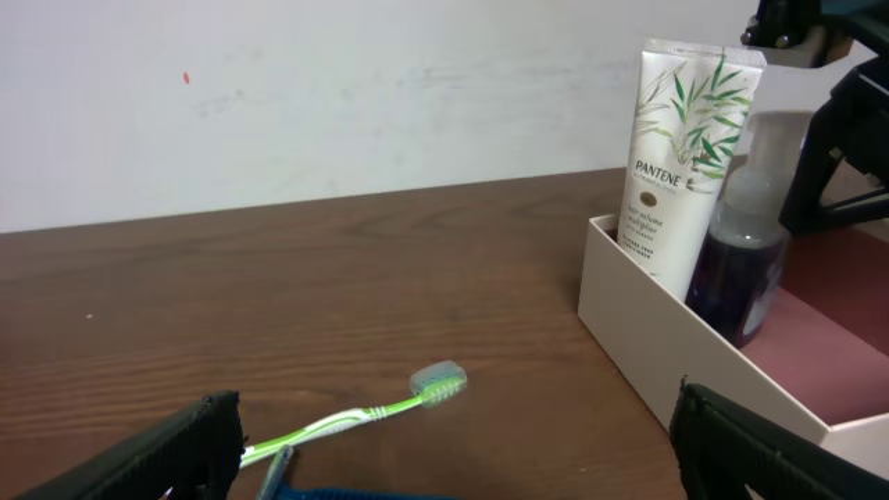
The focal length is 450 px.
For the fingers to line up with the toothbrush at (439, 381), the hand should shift 0.6 cm left.
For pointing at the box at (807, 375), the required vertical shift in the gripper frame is down.
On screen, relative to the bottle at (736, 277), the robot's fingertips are lower.
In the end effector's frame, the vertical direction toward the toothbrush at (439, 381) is down.
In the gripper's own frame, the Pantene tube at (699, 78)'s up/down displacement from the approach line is 5.0 cm up.
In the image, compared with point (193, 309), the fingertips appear lower.
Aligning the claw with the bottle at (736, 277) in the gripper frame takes 19.3 cm right and 7.5 cm down.
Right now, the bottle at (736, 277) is 28.2 cm from the gripper tips.
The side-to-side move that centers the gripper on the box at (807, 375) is 25.2 cm right.
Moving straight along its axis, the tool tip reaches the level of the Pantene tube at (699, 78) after 18.5 cm.
